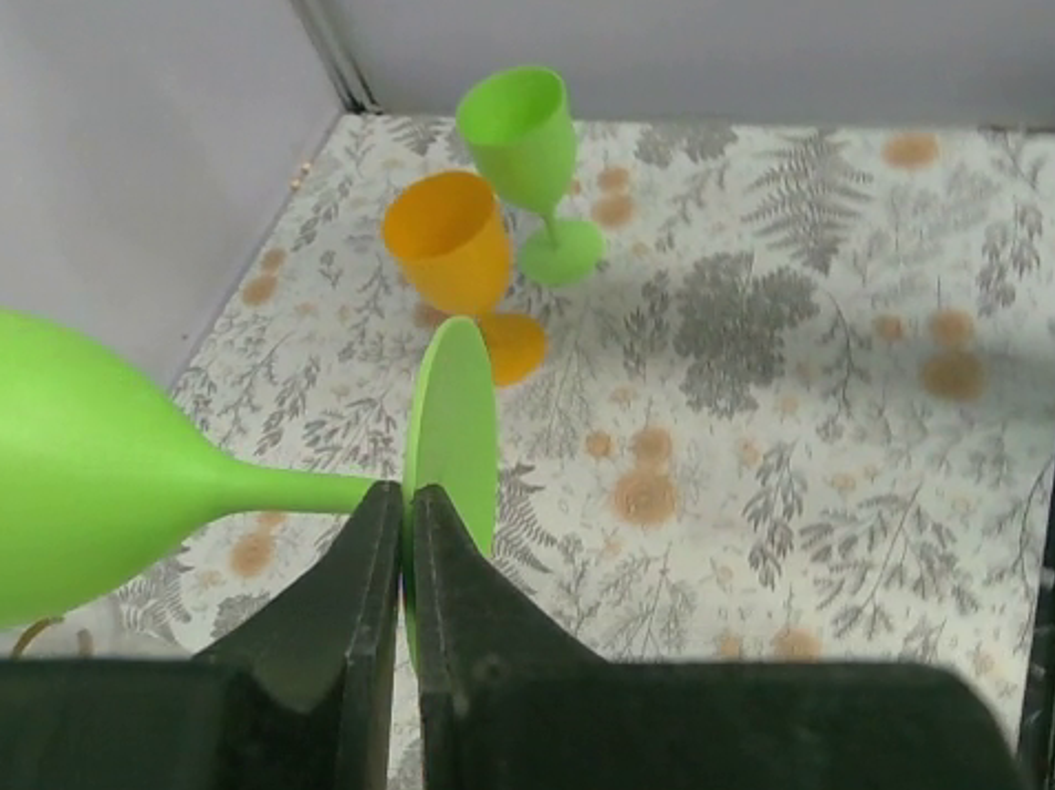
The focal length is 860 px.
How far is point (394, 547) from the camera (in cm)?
11.6
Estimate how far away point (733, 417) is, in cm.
61.9
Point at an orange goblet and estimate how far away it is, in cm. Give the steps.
Position in the image: (432, 209)
Opposite edges: (433, 306), (510, 250)
Apparent span = √((510 − 433)² + (306 − 250)²) = 95 px
Physical span ≈ 6.8 cm
Distance from the camera = focal length × physical span / apparent span = 860 × 6.8 / 95 = 61.6 cm
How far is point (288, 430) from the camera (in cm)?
76.0
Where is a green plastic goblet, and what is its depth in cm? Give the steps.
Position in the image: (516, 120)
Opposite edges: (503, 72), (556, 283)
Apparent span = √((556 − 503)² + (283 − 72)²) = 218 px
Physical span ≈ 18.3 cm
Distance from the camera = focal length × physical span / apparent span = 860 × 18.3 / 218 = 72.2 cm
